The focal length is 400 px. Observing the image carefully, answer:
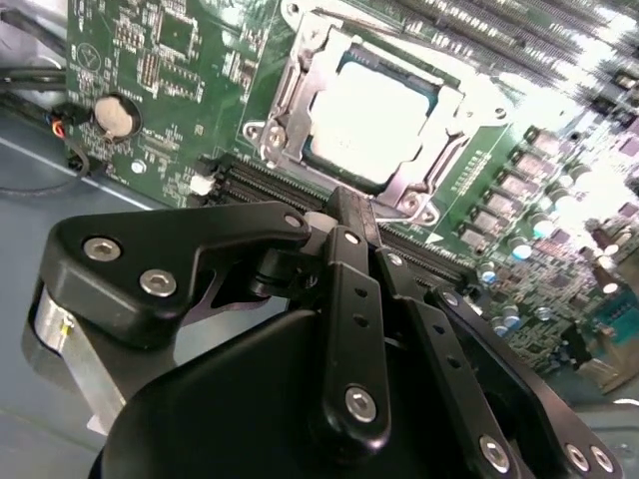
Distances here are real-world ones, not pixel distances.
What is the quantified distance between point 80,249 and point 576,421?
10.8 centimetres

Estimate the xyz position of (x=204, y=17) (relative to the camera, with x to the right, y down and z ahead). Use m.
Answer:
(-0.048, -0.093, 0.166)

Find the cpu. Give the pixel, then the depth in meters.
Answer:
(375, 116), 0.165 meters

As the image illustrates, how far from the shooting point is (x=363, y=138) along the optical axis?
171mm

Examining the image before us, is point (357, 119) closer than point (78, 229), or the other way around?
point (78, 229)

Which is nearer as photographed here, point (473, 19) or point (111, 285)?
point (111, 285)

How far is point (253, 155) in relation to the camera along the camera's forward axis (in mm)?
195

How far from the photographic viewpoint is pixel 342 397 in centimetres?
6.2

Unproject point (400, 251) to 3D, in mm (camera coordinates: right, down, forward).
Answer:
(43, 7, 205)

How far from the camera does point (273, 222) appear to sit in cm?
10.7

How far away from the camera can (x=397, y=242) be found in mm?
203

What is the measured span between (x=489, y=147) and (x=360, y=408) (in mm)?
144

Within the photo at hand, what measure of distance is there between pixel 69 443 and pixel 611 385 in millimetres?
230

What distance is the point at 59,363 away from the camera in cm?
7.6

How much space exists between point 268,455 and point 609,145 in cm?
17.8

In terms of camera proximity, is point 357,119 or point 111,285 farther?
point 357,119

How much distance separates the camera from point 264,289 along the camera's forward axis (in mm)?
109

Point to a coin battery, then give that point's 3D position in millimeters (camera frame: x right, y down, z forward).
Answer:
(116,116), at (-99, -59, 192)

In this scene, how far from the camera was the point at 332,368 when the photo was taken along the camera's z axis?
0.066 m
